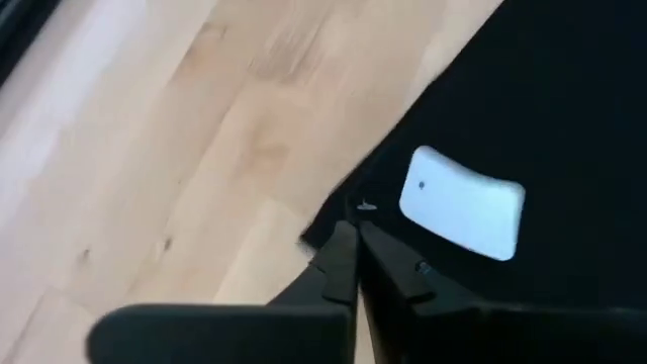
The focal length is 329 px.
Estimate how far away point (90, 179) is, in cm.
21.2
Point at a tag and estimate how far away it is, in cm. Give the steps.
Pixel: (463, 203)
Endpoints: (405, 180), (519, 227)
Size in pixels = sqrt((519 - 405)**2 + (227 - 180)**2) = 123 px
Actual size ~ 6.4 cm
Distance from the camera = focal length * actual size / size in pixels = 329 * 6.4 / 123 = 17.1 cm
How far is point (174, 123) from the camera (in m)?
0.21
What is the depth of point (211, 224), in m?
0.20
